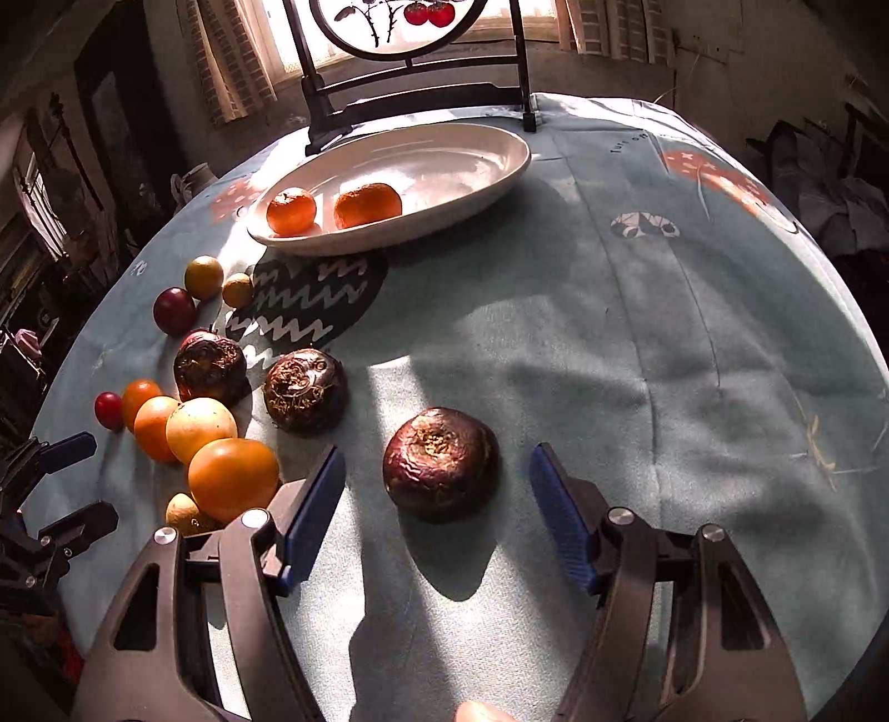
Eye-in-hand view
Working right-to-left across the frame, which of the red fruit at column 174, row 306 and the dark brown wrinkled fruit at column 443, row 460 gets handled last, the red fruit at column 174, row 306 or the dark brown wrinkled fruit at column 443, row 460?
The red fruit.
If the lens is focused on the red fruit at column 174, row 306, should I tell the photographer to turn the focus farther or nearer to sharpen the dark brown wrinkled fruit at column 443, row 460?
Nearer.
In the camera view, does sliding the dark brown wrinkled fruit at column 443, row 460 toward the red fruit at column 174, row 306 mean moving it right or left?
Left.
